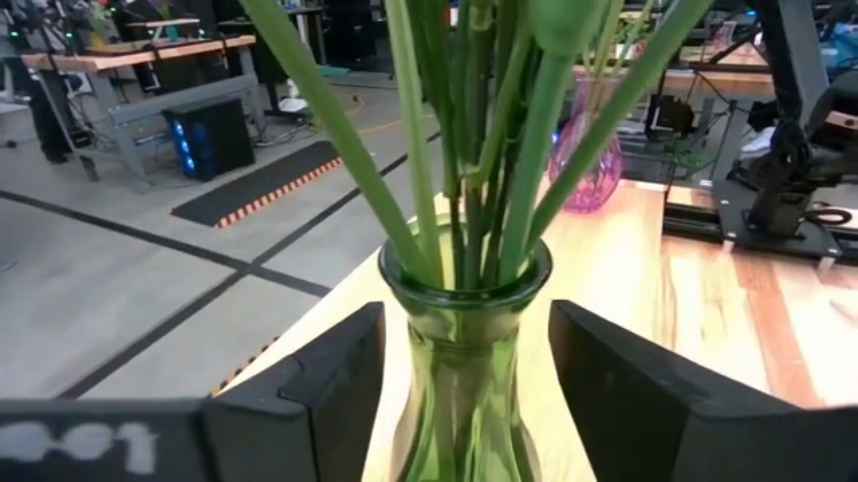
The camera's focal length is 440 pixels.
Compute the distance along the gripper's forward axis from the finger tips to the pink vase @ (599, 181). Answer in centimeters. 26.2 cm from the fingertips.
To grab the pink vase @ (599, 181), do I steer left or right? Right, as far as I can tell.
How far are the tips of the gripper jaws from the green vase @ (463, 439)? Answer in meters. That's about 0.028 m.
